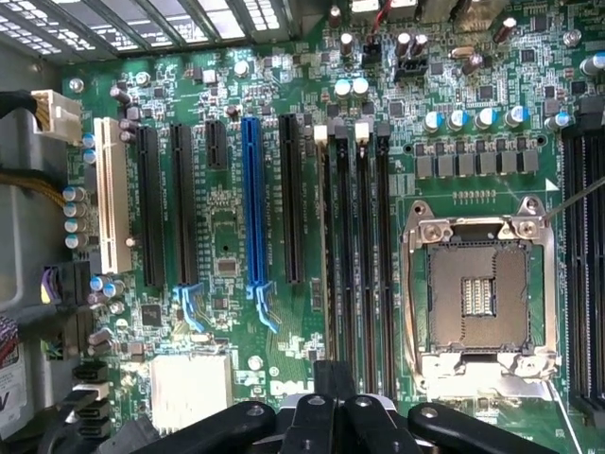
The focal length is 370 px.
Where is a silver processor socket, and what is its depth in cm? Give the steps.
Position in the image: (478, 293)
Endpoints: (476, 217), (483, 396)
Apparent size = √((483 - 476)² + (396 - 217)²) = 179 px
Actual size ≈ 9.2 cm
Distance = focal length · actual size / apparent size = 370 · 9.2 / 179 = 19.0 cm
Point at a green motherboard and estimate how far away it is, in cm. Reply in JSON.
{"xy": [228, 235], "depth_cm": 21.2}
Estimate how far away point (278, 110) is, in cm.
20.6
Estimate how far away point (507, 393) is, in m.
0.18
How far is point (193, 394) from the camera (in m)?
0.21
